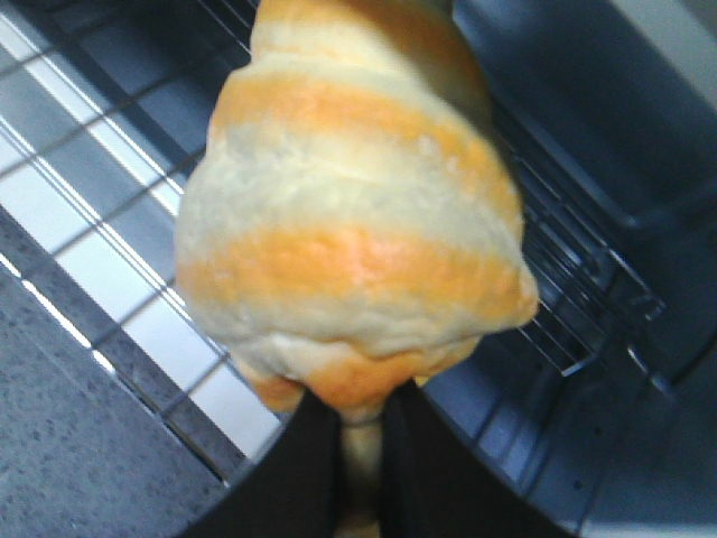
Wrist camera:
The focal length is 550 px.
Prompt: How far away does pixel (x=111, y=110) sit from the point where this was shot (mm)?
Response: 195 millimetres

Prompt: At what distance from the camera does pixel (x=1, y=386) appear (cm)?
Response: 18.3 centimetres

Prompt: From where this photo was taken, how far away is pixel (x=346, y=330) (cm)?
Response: 9.3 centimetres

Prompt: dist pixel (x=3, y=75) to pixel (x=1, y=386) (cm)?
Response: 10.3 centimetres

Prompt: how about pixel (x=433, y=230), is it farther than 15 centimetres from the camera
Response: No

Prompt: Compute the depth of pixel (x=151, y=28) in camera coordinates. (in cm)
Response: 21.9 centimetres

